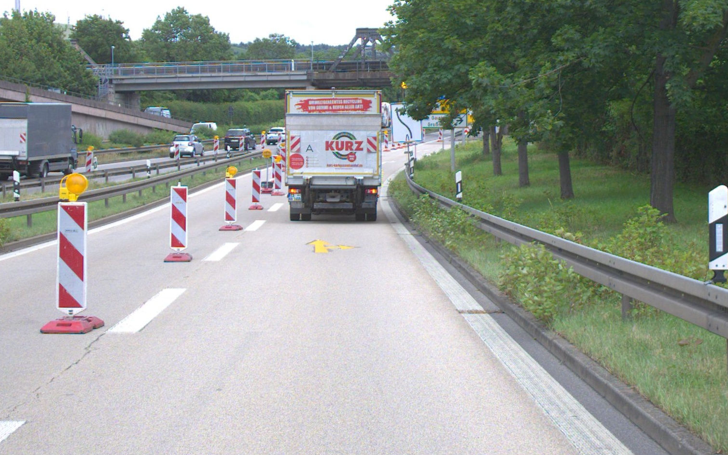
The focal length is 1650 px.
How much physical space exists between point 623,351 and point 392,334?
4.14m

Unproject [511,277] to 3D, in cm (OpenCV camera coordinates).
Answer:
(185, 62, 2072)

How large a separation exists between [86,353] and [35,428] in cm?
415

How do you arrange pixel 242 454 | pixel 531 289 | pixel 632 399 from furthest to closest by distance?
1. pixel 531 289
2. pixel 632 399
3. pixel 242 454

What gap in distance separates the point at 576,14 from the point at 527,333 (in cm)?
1386

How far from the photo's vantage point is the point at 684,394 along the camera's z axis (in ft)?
34.3

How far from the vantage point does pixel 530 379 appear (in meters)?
12.9

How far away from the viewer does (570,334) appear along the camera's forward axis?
14771 mm

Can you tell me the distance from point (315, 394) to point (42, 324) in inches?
227

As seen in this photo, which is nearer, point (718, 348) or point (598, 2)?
point (718, 348)

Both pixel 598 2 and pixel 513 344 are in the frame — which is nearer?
pixel 513 344

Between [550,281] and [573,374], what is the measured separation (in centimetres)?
297

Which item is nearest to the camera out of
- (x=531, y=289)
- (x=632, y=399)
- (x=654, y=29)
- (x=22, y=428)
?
(x=22, y=428)

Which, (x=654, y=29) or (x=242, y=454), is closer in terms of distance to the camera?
(x=242, y=454)

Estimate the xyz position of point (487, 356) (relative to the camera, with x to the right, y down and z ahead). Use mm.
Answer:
(1080, 1117, 14445)

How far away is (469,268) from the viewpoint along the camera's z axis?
26.1 meters

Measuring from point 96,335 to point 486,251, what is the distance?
11.6 m

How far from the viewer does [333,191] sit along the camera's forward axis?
1717 inches

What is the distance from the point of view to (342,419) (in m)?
10.7

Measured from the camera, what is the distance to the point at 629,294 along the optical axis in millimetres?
14408

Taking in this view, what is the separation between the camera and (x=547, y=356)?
570 inches

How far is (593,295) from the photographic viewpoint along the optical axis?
17.7 metres

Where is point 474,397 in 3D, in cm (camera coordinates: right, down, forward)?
(79, 120, 1182)
